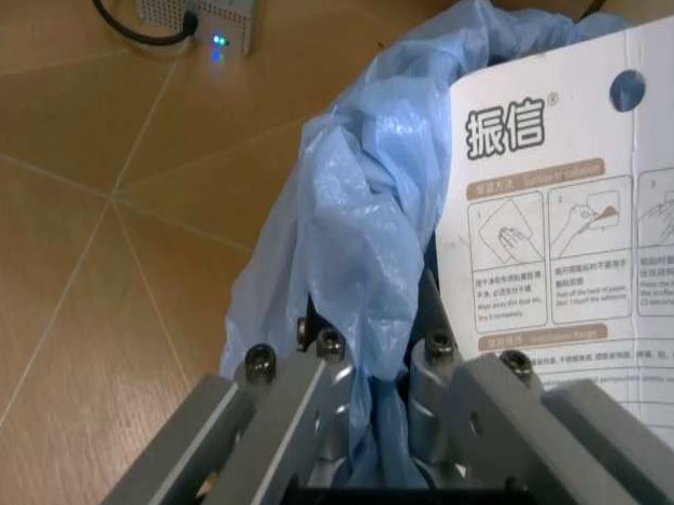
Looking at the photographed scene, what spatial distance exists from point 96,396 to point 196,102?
26.2cm

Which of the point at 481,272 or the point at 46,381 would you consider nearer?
the point at 481,272

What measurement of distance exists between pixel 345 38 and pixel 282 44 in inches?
4.19

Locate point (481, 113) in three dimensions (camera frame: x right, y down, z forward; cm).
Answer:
(4.5, -3.3, 10.9)

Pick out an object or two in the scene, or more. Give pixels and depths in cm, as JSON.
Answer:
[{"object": "smooth printed white card packet", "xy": [555, 202], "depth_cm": 10.6}]

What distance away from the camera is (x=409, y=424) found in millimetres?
97

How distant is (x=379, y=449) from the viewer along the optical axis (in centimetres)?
10.1

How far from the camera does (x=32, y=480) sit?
10.06 inches

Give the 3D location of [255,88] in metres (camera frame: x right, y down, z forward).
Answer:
(-0.106, -0.160, 0.455)

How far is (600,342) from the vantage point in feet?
0.35

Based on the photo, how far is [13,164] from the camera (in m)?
0.32

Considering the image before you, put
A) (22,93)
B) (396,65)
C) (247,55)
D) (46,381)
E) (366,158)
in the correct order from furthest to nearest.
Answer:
(247,55) > (22,93) > (46,381) > (396,65) > (366,158)

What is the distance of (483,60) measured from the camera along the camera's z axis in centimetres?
12.8

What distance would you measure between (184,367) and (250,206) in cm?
14.6

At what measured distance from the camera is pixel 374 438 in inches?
4.04

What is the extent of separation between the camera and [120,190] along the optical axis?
0.35 metres

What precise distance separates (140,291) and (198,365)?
76 mm

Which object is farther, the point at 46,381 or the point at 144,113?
the point at 144,113
